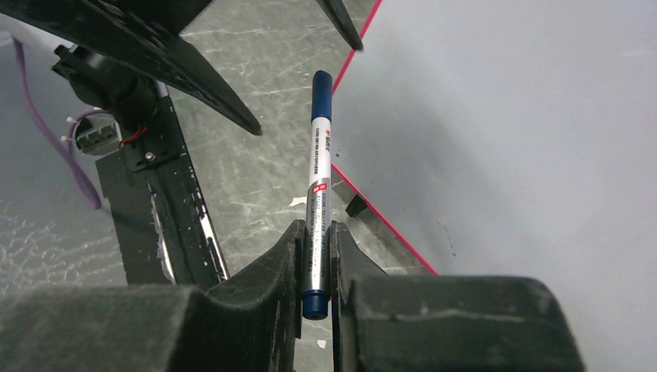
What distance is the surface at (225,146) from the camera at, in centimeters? Approximately 49.0 centimetres
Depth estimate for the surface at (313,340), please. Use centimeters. Approximately 38.6 centimetres
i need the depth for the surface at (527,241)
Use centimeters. Approximately 30.7 centimetres
